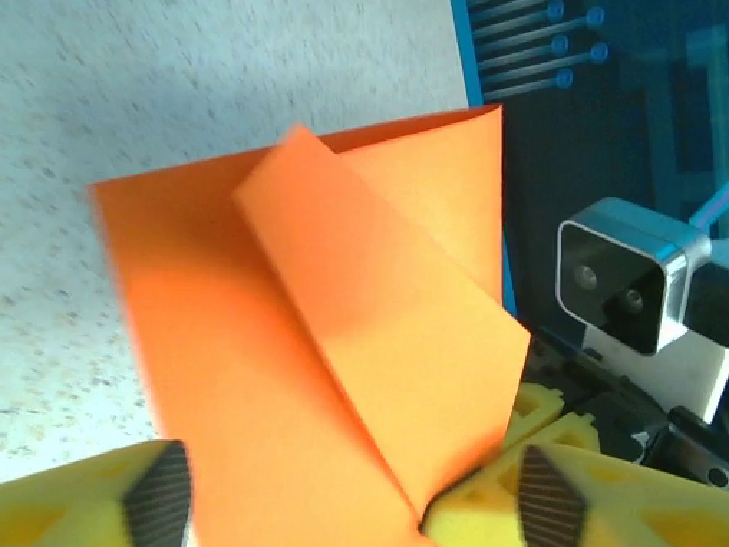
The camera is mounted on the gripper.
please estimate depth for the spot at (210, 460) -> Judging by eye, the spot at (210, 460) is 12.5 cm from the camera.
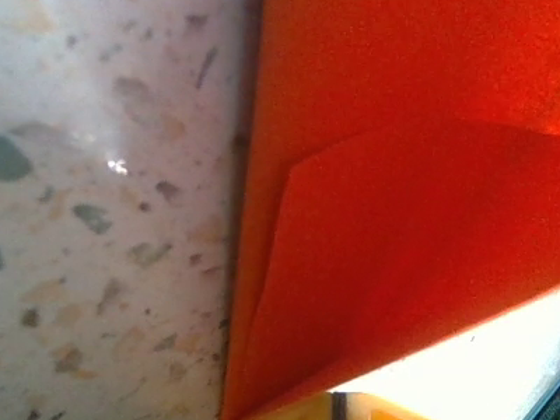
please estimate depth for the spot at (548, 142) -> Judging by eye, the spot at (548, 142) is 7.1 cm from the camera.
